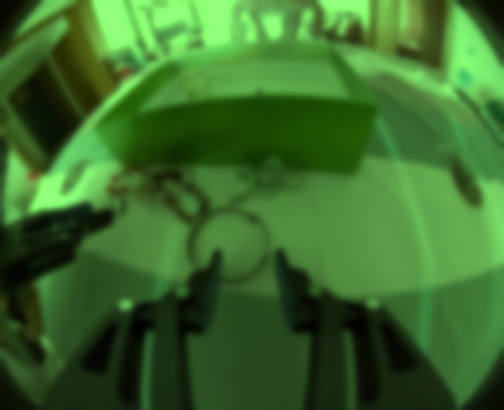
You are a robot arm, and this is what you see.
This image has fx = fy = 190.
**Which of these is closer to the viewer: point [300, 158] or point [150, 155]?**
Point [300, 158] is the nearer one.

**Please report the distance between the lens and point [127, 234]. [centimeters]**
Its depth is about 15.8 cm.

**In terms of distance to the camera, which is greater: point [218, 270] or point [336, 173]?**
Point [336, 173] is further.

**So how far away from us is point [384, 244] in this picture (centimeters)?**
11.9 cm or so.

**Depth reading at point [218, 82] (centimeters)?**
Approximately 28.4 cm.

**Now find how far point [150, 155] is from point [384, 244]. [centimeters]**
Roughly 23.1 cm.

